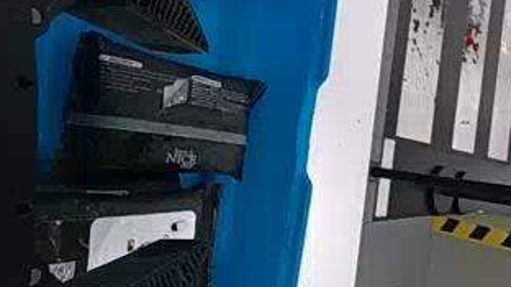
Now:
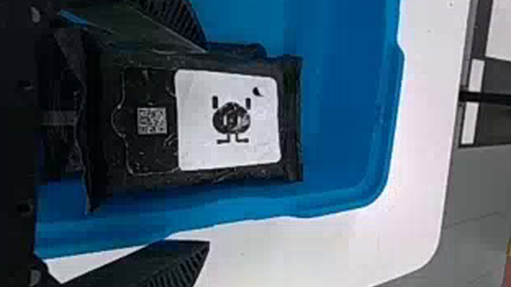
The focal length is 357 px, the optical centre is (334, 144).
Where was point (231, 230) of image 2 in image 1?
out of view
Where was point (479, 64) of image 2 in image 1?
[390, 143]
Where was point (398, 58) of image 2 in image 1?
[307, 187]
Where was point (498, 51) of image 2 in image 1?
[407, 131]
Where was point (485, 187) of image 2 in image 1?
[398, 258]
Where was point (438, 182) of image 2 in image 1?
[346, 281]
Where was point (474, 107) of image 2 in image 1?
[386, 183]
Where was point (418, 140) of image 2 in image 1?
[328, 243]
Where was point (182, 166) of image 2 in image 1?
out of view
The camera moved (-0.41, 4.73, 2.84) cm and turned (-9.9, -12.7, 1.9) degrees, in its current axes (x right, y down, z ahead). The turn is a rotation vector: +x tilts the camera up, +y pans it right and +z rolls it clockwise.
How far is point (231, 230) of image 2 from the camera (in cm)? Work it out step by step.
Match in image 1: out of view, so can't triangulate
Estimated depth ≈ 29.2 cm
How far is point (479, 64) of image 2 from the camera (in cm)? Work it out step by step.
Match in image 1: (390, 143)
Lens distortion: small
With the camera's turn undone = (390, 143) rotated by (9.9, 12.7, -1.9) degrees = (476, 75)
Parallax in y = 75 − 64 = 11 px
Pixels from centre = 75 − 144 = -69 px
Depth = (focal length × move down − pixels from centre × move ahead) / parallax = (357 × 4.73 − (-69) × 2.84) / 11 = (1688.61 − (-195.96)) / 11 = 1884.57 / 11 = 171.3 cm
